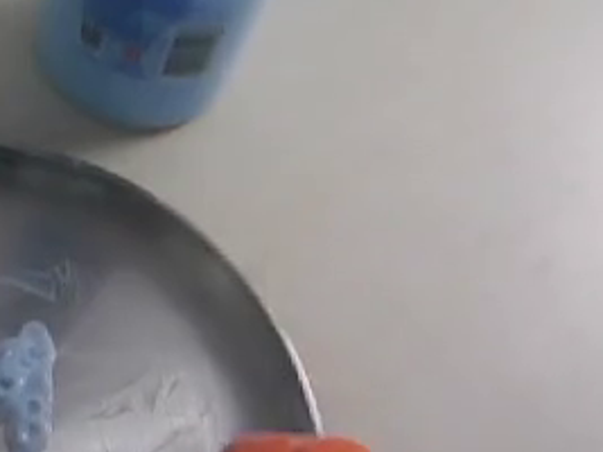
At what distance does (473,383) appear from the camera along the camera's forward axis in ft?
1.512

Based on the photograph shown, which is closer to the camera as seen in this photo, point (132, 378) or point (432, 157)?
point (132, 378)

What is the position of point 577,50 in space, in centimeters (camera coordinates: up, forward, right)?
(9.1, 58.0, 14.3)

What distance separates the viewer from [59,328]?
410 mm

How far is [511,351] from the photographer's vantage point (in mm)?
474

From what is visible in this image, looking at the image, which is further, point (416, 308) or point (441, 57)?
point (441, 57)

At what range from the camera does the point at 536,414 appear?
1.519 feet

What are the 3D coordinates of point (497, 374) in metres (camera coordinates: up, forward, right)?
(-0.062, 0.466, 0.082)

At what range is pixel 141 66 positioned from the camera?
431 millimetres

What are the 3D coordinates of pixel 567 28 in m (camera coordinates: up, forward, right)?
(0.104, 0.586, 0.140)

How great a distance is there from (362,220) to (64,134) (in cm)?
13.2

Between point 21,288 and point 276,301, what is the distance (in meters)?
0.102

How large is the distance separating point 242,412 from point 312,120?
14.8 centimetres

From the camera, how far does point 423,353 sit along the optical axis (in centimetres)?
46.0

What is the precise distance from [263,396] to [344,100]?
6.23 inches

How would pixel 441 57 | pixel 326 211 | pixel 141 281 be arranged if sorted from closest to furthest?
pixel 141 281 < pixel 326 211 < pixel 441 57

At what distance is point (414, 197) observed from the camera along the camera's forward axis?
499mm

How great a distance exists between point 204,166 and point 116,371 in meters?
0.105

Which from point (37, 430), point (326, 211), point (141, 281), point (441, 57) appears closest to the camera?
point (37, 430)

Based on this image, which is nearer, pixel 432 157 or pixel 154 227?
pixel 154 227

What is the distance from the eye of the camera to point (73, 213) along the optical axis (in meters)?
0.431

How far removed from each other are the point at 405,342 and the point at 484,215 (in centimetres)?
8.1

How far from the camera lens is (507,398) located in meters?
0.462
